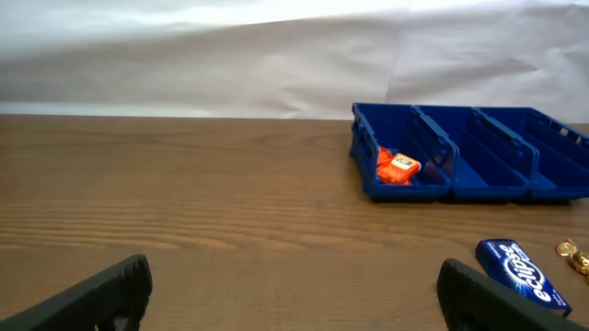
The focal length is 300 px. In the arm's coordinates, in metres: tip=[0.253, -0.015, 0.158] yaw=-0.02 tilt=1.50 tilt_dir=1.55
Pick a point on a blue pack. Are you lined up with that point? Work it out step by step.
Blue pack: at (510, 267)
Going straight down, the gripper lands: below the picture
Offset right in the picture ≈ 0.206 m
Offset up in the picture ≈ 0.140 m
Picture right, in the arm's axes = (cos(yaw), sin(yaw)) = (cos(-0.02), sin(-0.02)) = (1.000, -0.020)
Picture up, in the arm's axes = (-sin(yaw), cos(yaw)) = (0.020, 1.000)
Move = offset right × picture right + offset up × picture up = 0.206 × (1.000, -0.020) + 0.140 × (0.020, 1.000) = (0.209, 0.136) m
Target = tip + move = (0.253, -0.015) + (0.209, 0.136) = (0.462, 0.121) m
Length of the move = √(0.209² + 0.136²) = 0.249 m
Lined up (within 0.02 m)? 0.249 ≥ 0.02, so no
